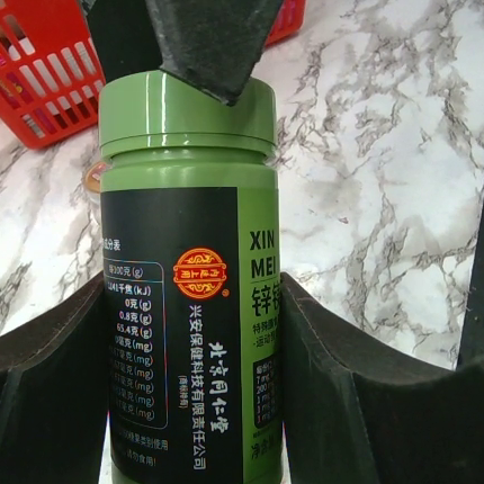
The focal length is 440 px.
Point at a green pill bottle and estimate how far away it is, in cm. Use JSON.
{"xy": [189, 199], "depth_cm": 10.1}
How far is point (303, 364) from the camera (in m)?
0.094
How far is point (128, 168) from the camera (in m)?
0.105
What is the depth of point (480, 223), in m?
0.379
